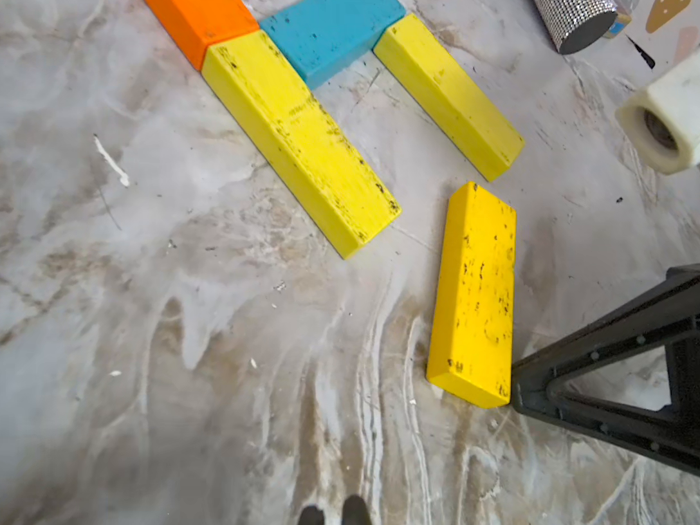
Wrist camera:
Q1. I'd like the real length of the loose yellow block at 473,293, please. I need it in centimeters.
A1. about 9.1 centimeters

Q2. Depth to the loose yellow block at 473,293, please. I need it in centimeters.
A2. about 17.4 centimeters

